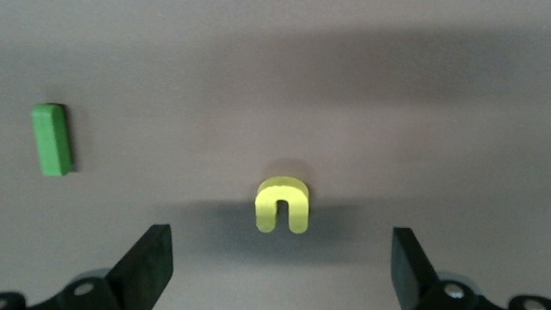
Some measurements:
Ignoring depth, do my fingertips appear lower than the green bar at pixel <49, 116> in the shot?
Yes.
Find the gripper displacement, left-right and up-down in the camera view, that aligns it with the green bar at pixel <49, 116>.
Left by 3.8 in, up by 2.1 in.
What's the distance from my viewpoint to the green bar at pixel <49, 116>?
6.0 in.
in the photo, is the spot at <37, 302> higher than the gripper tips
No.
